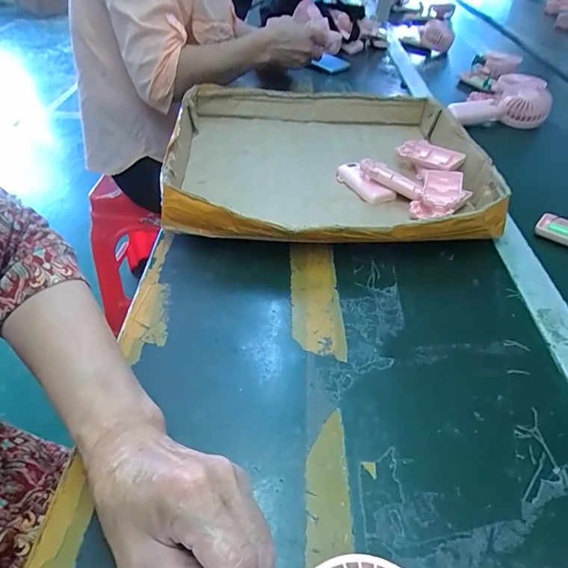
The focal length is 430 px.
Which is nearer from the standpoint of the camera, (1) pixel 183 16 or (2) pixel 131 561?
(2) pixel 131 561

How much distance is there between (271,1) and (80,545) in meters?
1.356

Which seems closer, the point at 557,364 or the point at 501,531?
the point at 501,531

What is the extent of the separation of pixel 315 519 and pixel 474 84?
1024 mm

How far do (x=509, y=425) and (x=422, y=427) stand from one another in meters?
0.071

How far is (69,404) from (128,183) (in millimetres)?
858

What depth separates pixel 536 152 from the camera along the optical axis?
2.877ft

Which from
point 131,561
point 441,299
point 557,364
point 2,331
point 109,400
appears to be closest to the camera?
point 131,561

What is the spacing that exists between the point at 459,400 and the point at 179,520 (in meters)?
0.250

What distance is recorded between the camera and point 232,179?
0.625 m

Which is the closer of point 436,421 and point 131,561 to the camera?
point 131,561

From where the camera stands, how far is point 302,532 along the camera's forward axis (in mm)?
280

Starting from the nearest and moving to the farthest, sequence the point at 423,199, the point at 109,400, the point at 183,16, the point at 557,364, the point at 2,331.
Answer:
1. the point at 109,400
2. the point at 2,331
3. the point at 557,364
4. the point at 423,199
5. the point at 183,16

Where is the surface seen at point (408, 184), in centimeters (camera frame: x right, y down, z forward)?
(16.6, -13.2, 57.3)

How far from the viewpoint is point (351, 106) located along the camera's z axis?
2.510 feet

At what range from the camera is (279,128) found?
0.739m

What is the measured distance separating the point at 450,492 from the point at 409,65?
116.7 cm

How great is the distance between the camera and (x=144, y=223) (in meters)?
1.104

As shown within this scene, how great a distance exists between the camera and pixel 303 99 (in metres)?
0.763

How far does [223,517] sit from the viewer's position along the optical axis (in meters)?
0.199

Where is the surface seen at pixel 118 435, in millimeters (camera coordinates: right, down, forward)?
(-95, 87, 248)

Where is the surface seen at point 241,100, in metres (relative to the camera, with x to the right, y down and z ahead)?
(-0.075, -0.322, 0.755)

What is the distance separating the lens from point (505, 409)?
35.3 cm
